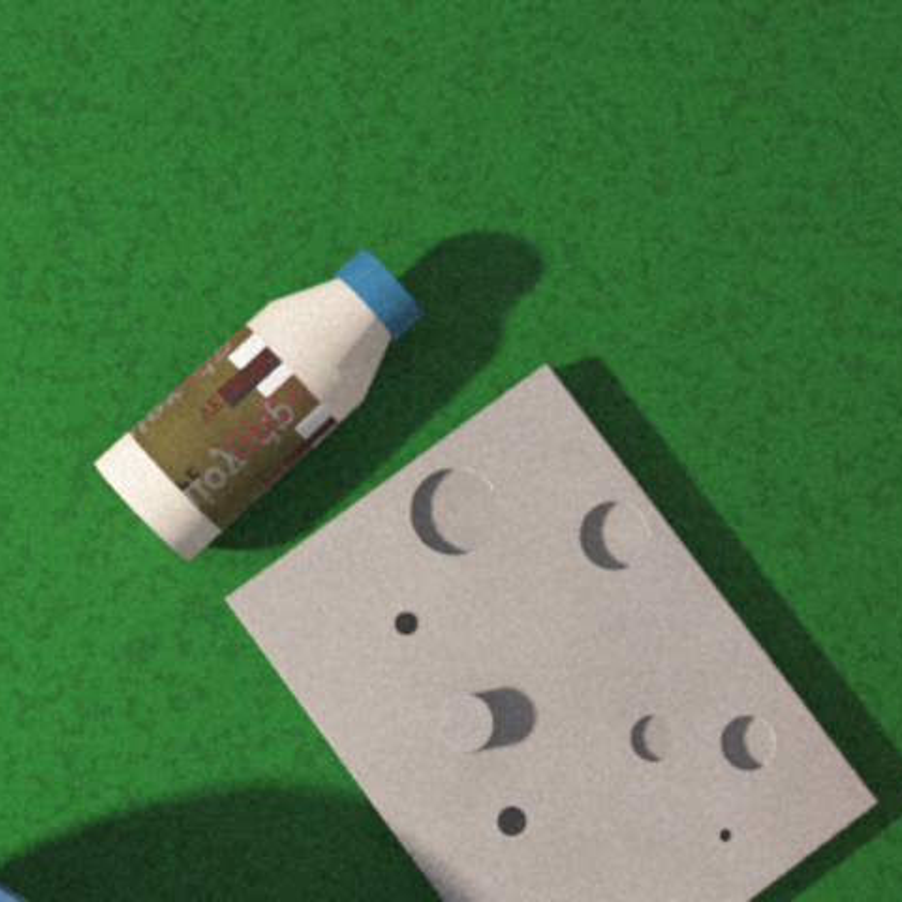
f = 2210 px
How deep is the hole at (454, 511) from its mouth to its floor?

0.5 cm

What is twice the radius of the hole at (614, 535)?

2.4 cm

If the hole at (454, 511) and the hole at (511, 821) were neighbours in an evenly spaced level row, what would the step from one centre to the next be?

10.6 cm

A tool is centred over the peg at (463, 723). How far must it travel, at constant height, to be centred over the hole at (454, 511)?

7.2 cm

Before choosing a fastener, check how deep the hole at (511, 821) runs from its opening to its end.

1.0 cm

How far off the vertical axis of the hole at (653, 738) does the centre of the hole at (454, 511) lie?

10.2 cm

